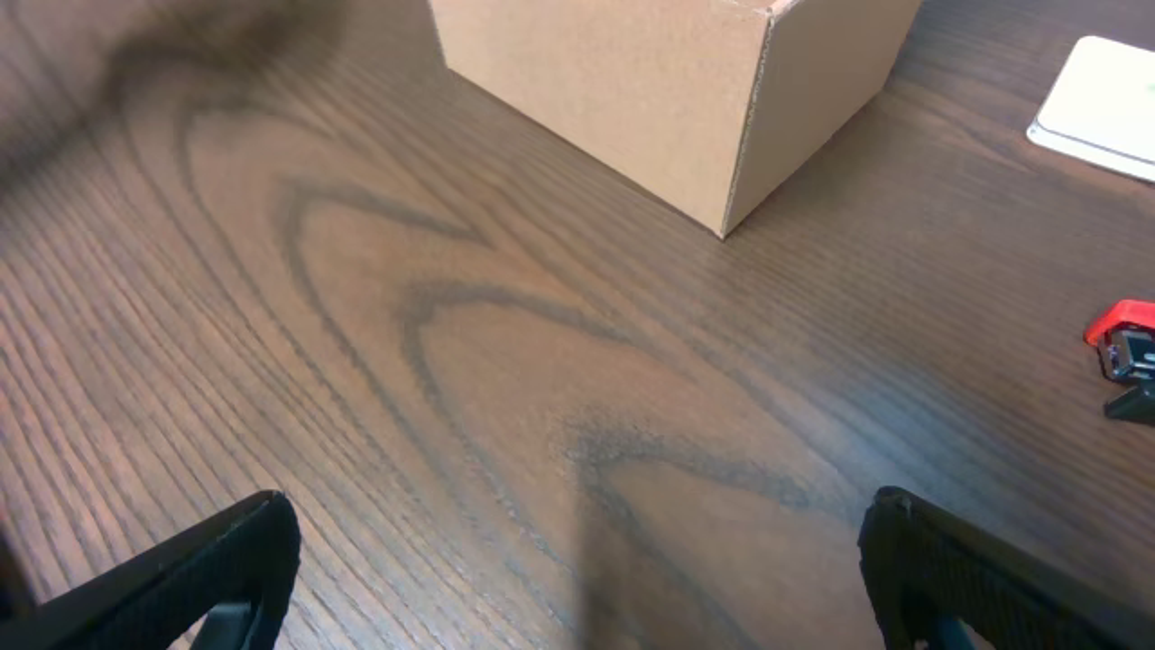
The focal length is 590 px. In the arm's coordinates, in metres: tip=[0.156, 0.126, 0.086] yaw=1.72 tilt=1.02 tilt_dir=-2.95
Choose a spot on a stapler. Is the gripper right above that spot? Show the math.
Stapler: at (1127, 343)
Going straight down, the gripper lands at: (597, 620)
Offset right in the image ≈ 0.182 m
Offset up in the image ≈ 0.081 m
Image right, in the arm's axes = (cos(yaw), sin(yaw)) = (cos(1.72), sin(1.72)) = (-0.149, 0.989)
Image up, in the arm's axes = (-sin(yaw), cos(yaw)) = (-0.989, -0.149)
Move = offset right * image right + offset up * image up = 0.182 * (-0.149, 0.989) + 0.081 * (-0.989, -0.149) = (-0.107, 0.168) m
Target = tip + move = (0.156, 0.126) + (-0.107, 0.168) = (0.049, 0.294) m
Distance to move = sqrt((-0.107)^2 + 0.168^2) = 0.199 m
Lined up (within 0.02 m)? 0.199 >= 0.02, so no
